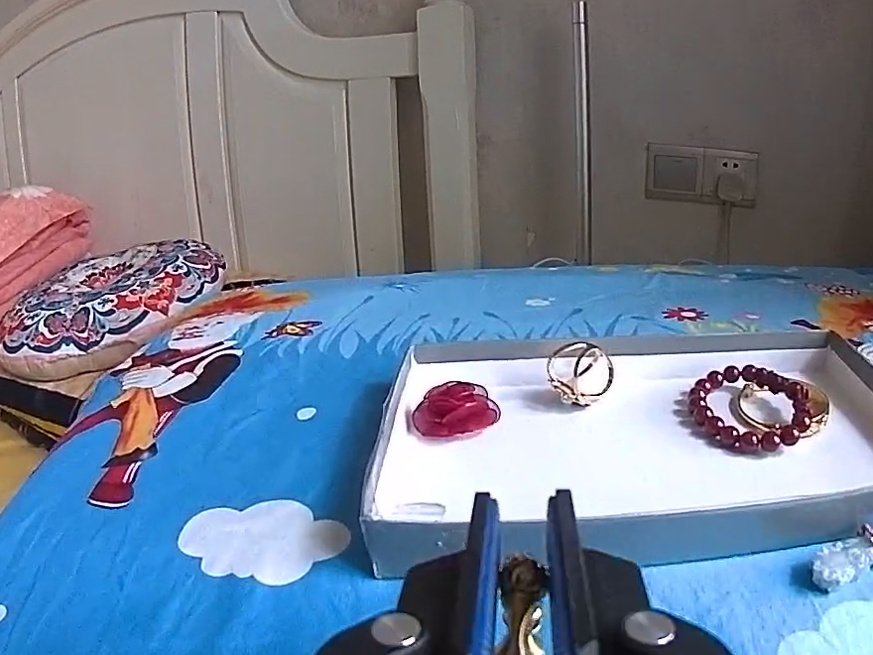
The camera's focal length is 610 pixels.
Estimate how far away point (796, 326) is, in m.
0.486
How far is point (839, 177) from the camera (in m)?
0.849
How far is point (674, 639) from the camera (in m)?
0.070
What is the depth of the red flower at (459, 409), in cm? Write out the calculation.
Physical size ≈ 4.8 cm
Endpoints: (414, 409), (499, 409)
Size in pixels = 499 − 414 = 85 px
Distance = focal length × physical size / size in pixels = 610 × 4.8 / 85 = 34.4 cm
